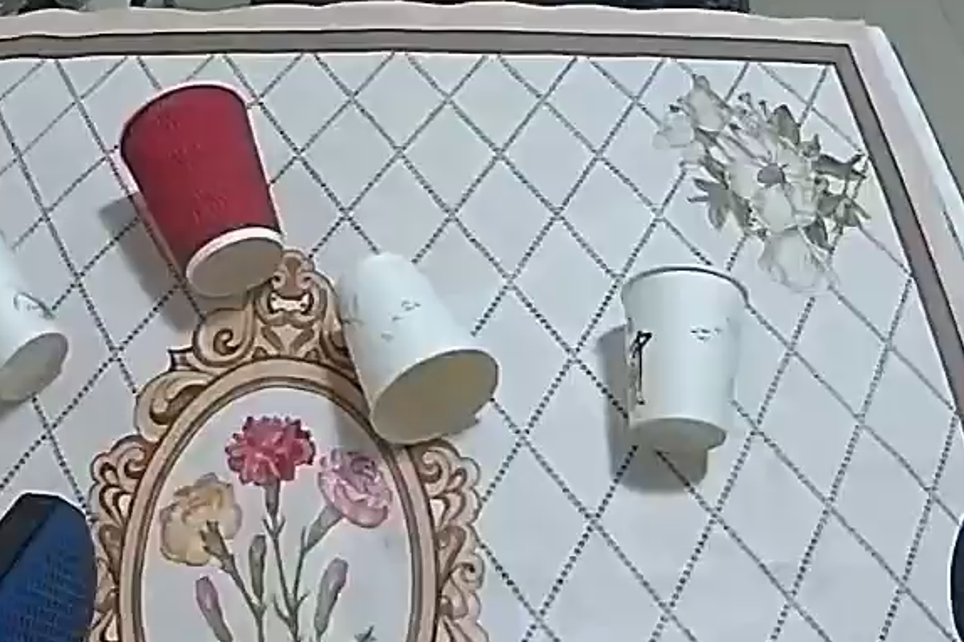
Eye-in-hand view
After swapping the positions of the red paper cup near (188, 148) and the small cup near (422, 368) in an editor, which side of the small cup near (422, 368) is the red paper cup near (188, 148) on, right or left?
Right.
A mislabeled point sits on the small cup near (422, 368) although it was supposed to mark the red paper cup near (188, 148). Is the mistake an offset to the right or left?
Right.
